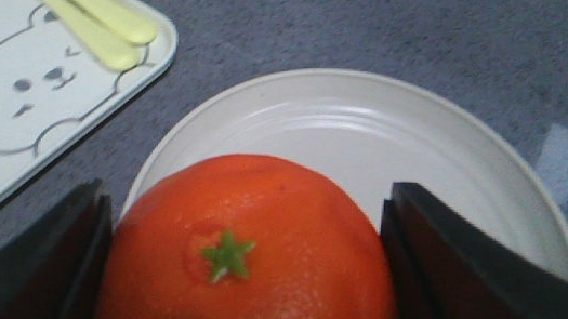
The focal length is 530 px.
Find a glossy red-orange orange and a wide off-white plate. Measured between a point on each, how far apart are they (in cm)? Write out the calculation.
Glossy red-orange orange: at (298, 306), depth ≈ 9.6 cm
Wide off-white plate: at (372, 131), depth ≈ 29.1 cm
Difference in the image plane ≈ 6.2 cm
Depth difference = 29.1 − 9.6 = 19.5 cm
Total distance = √(difference in the image plane² + depth difference²) = √(6.2² + 19.5²) = 20.5 cm
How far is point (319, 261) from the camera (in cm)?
10.0
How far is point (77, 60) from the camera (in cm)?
32.9
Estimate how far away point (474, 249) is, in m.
0.085
